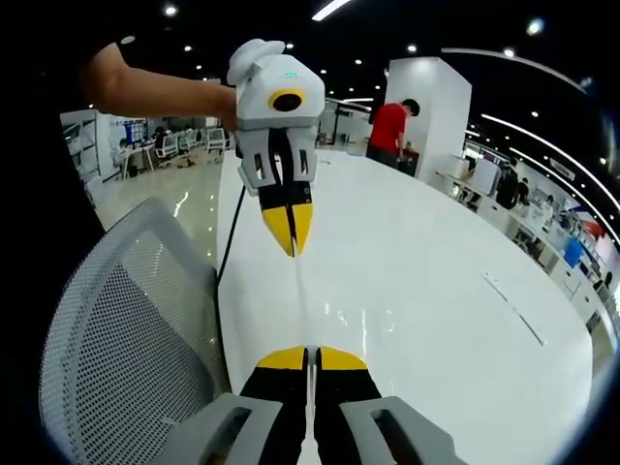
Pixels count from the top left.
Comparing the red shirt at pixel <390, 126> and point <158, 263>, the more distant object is the red shirt at pixel <390, 126>.
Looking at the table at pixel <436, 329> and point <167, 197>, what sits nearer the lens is the table at pixel <436, 329>.
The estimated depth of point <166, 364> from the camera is 14.3 centimetres.
